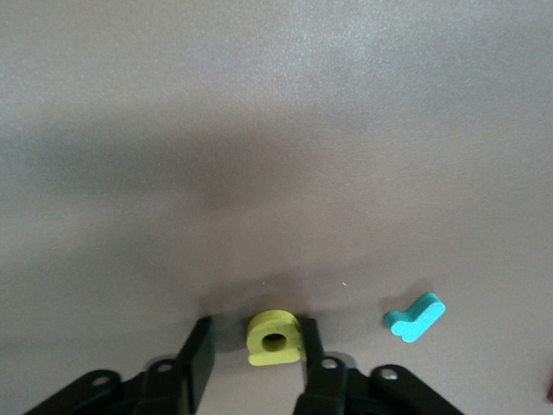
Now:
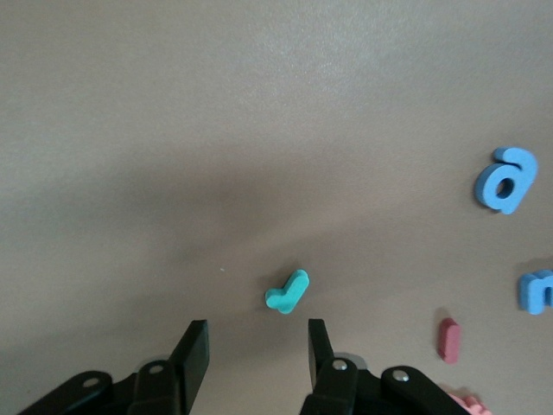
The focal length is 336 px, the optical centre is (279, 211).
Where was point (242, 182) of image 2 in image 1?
[394, 185]
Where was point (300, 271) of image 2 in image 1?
[434, 297]
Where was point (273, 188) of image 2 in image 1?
[427, 197]
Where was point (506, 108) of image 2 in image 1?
out of view
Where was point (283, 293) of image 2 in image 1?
[412, 319]
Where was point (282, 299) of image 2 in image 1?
[409, 326]
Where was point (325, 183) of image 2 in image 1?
[486, 198]
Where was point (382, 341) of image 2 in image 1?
[492, 379]
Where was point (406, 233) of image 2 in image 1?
out of view
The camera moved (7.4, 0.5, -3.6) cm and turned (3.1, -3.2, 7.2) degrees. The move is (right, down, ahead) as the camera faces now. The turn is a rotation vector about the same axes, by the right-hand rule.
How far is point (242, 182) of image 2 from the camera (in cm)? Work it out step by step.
Match in image 1: (394, 185)
Lens distortion: small
With the camera's turn undone = (394, 185) rotated by (-3.1, 3.2, -7.2) degrees = (412, 187)
Parallax in x = 412 - 242 = 170 px
Pixels from centre = 412 - 279 = 133 px
Depth = (focal length × move right - pixels from centre × move ahead) / parallax = (336 × 7.4 - 133 × (-3.6)) / 170 = (2486.4 - (-478.8)) / 170 = 2965.2 / 170 = 17.4 cm
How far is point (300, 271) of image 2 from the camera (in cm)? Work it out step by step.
Match in image 1: (434, 297)
Lens distortion: small
With the camera's turn undone = (434, 297) rotated by (-3.1, 3.2, -7.2) degrees = (471, 297)
Parallax in x = 471 - 300 = 171 px
Pixels from centre = 471 - 279 = 192 px
Depth = (focal length × move right - pixels from centre × move ahead) / parallax = (336 × 7.4 - 192 × (-3.6)) / 171 = (2486.4 - (-691.2)) / 171 = 3177.6 / 171 = 18.6 cm
